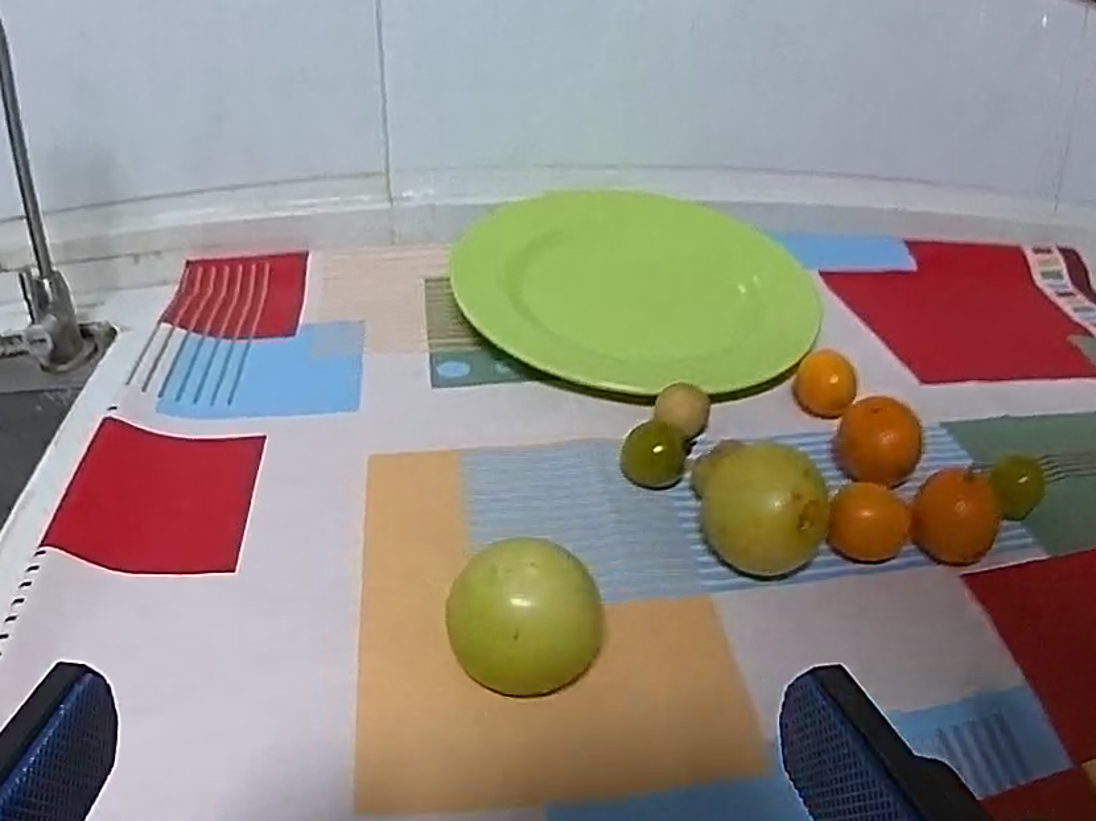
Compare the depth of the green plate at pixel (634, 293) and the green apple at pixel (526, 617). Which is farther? The green plate.
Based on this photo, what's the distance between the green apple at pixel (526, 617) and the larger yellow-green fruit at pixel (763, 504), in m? Around 0.100 meters.
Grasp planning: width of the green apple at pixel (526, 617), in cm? Around 5.0 centimeters.
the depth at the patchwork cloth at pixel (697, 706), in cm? Around 24.6 centimeters.
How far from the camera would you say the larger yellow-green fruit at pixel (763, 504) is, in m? Around 0.274 meters.
